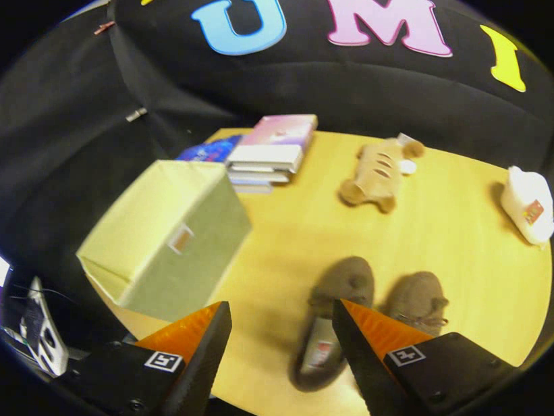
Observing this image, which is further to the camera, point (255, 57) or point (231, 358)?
point (255, 57)

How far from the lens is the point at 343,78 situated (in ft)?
1.734

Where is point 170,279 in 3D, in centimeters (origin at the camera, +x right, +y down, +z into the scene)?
(-15.0, 11.3, 26.9)

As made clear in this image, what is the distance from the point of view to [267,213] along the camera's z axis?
1.573ft

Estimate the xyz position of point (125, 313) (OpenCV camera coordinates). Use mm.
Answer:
(-344, 266, 357)

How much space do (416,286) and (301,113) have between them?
69.1 centimetres

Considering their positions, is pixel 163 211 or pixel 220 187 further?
pixel 163 211

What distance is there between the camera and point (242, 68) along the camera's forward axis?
2.042 ft

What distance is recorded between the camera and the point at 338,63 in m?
0.493

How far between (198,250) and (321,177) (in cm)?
34.5

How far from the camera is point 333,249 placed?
14.90 inches

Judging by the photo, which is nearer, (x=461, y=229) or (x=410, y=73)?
(x=461, y=229)

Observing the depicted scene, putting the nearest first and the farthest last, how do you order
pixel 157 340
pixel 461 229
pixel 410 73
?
pixel 157 340, pixel 461 229, pixel 410 73

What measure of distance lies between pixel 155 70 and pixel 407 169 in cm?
110.3

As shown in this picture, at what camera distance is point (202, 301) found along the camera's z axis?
345 millimetres

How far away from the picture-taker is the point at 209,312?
121mm

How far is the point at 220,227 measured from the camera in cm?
35.3

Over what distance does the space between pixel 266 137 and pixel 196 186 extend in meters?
0.237

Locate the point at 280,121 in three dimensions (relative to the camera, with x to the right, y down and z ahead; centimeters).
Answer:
(0.8, -28.1, 58.7)

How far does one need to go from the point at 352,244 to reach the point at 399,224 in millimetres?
105

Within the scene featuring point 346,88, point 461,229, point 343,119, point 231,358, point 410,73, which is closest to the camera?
point 231,358

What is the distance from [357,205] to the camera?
0.435 meters

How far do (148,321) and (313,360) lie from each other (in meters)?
0.336
